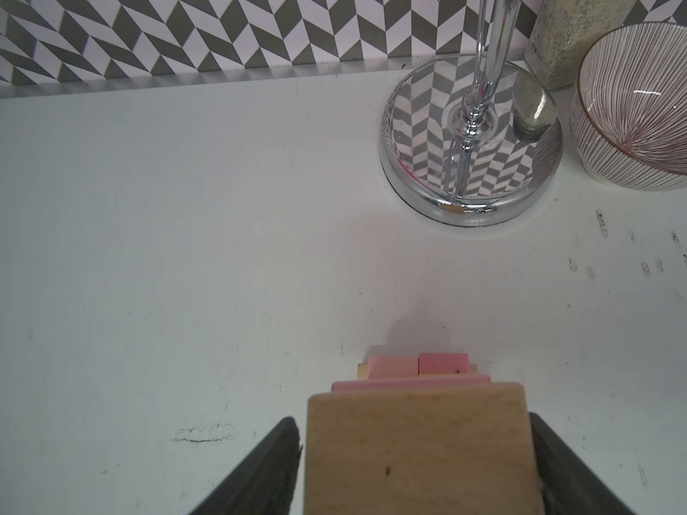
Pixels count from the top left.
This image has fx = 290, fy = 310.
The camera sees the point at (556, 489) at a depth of 5.7 cm.
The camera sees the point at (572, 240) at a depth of 18.7 cm.
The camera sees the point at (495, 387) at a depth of 6.9 cm.
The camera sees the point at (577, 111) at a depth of 16.4 cm.
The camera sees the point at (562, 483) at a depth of 5.6 cm.
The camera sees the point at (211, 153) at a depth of 29.6 cm.
